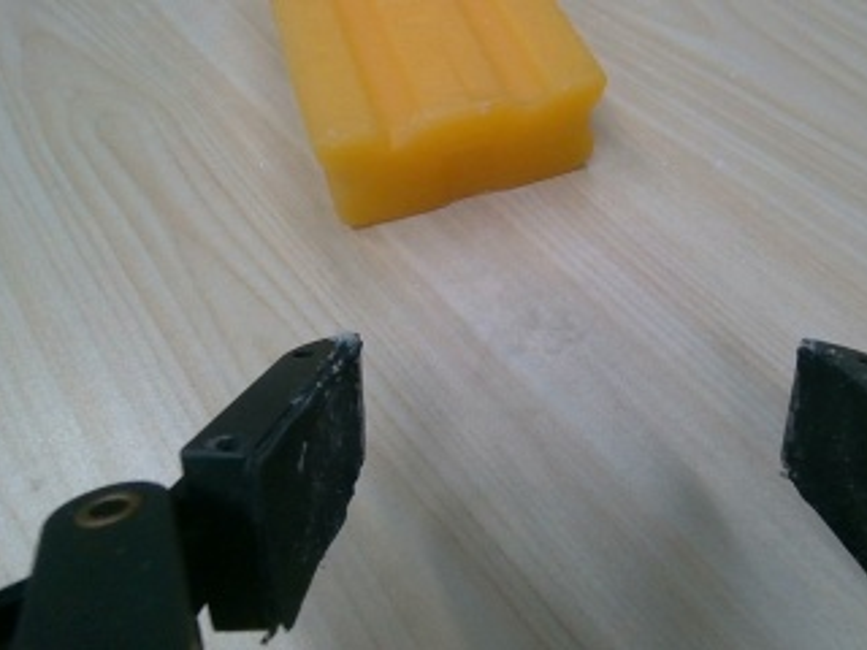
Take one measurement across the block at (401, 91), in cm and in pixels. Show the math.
Actual span ≈ 7.0 cm
Opposite edges: (303, 118), (580, 43)
Span in pixels = √((580 - 303)² + (118 - 43)²) = 287 px
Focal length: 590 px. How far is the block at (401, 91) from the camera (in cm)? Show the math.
Depth = focal length × actual span / span in pixels = 590 × 7.0 / 287 = 14.4 cm
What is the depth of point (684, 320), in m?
0.141
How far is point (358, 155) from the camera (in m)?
0.130
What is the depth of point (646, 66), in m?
0.184
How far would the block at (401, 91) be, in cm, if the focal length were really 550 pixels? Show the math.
Depth = focal length × actual span / span in pixels = 550 × 7.0 / 287 = 13.4 cm
